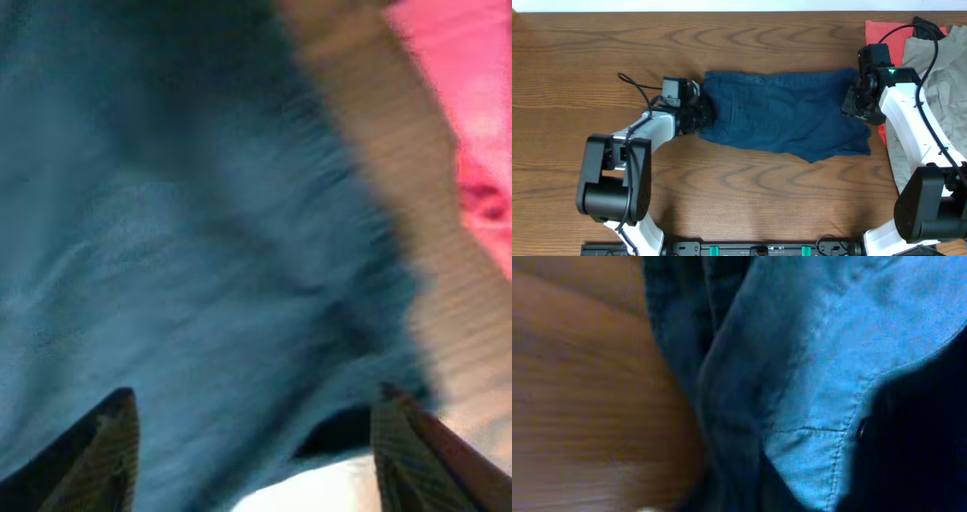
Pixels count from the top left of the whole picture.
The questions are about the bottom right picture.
Query: How far would I have to move to get from the spot at (x=645, y=499) to the spot at (x=671, y=387) in a straight line?
A) 2.5cm B) 1.5cm C) 7.3cm D) 4.3cm
Result: D
Query: From the camera's point of view, which is nearer: the spot at (x=524, y=417) or the spot at (x=645, y=499)?
A) the spot at (x=524, y=417) B) the spot at (x=645, y=499)
Result: A
Query: Compute the depth of the spot at (x=611, y=314) in camera coordinates.
A) 10.6cm B) 4.4cm C) 6.8cm
Result: C
Query: Tell me the distance from the viewpoint to the spot at (x=671, y=387).
A) 8.3cm B) 18.0cm
Result: A
Query: Along the viewing direction, how far away is the spot at (x=675, y=297)?
A) 4.9cm B) 7.8cm
Result: B
Query: In this picture, how far from the camera is the spot at (x=590, y=359)?
A) 31.7cm B) 6.8cm C) 14.7cm D) 3.1cm
Result: B
